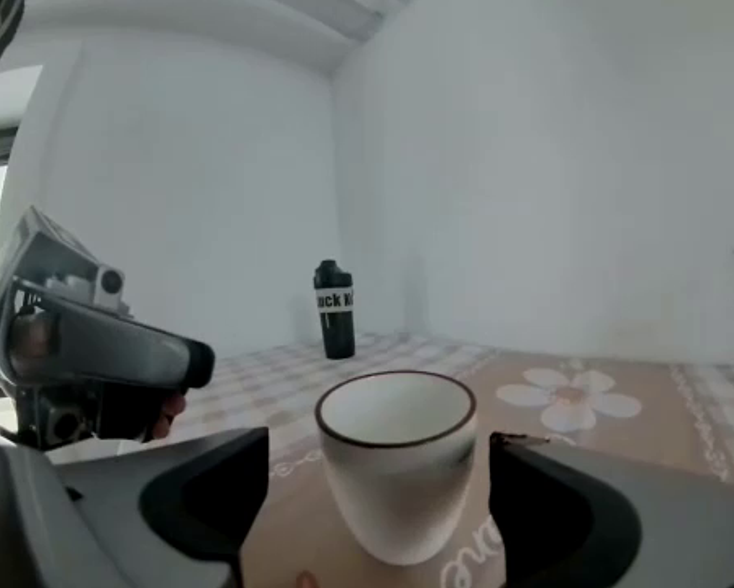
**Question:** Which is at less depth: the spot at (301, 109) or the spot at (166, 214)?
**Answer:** The spot at (166, 214).

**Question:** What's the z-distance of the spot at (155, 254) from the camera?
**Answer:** Roughly 545 mm.

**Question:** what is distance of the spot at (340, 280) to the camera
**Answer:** Roughly 519 mm.

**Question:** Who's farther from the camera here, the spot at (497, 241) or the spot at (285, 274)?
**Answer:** The spot at (285, 274).

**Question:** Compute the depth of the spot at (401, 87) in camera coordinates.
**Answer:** Roughly 618 mm.

